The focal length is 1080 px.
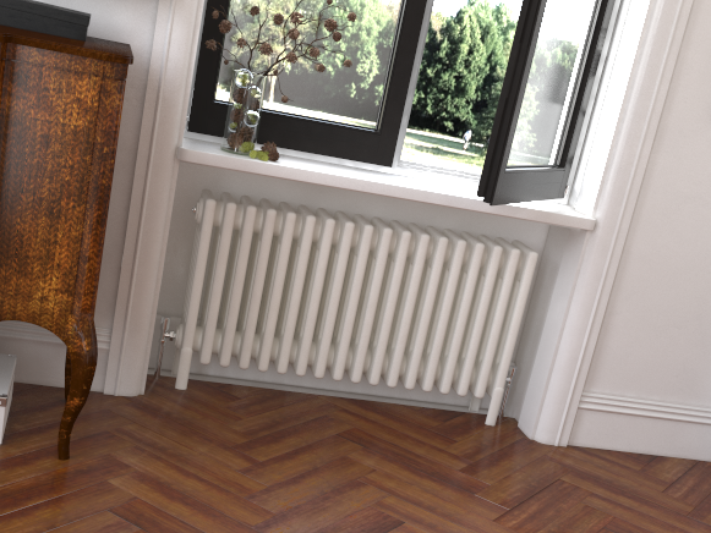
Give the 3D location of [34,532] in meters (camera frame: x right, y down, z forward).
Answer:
(-0.84, 0.69, 2.77)

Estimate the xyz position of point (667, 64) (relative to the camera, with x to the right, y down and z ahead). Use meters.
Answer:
(1.11, -0.71, 3.95)

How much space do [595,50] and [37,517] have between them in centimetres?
260

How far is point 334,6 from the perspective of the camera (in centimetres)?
396

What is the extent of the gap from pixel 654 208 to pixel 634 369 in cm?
64

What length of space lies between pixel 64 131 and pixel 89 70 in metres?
0.18

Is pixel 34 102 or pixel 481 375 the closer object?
pixel 34 102

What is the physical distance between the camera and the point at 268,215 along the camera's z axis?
155 inches

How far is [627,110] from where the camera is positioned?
399 cm

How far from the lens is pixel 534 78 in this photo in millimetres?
3721

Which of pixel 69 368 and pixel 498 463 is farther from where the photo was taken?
pixel 498 463

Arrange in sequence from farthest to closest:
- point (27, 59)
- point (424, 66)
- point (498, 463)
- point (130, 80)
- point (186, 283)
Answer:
point (424, 66), point (186, 283), point (498, 463), point (130, 80), point (27, 59)

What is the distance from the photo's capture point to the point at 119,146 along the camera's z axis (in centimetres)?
365

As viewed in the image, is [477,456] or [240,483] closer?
[240,483]

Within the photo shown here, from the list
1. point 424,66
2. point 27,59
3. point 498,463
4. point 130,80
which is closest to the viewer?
point 27,59

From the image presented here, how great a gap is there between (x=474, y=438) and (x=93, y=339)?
165 cm

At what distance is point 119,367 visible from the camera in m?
3.80

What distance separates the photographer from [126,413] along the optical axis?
368 centimetres

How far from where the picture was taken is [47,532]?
2782 millimetres

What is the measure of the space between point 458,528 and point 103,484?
1091mm

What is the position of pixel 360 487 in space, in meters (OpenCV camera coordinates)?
(0.02, 0.72, 3.48)

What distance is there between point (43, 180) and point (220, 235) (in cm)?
101

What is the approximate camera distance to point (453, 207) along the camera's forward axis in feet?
13.6
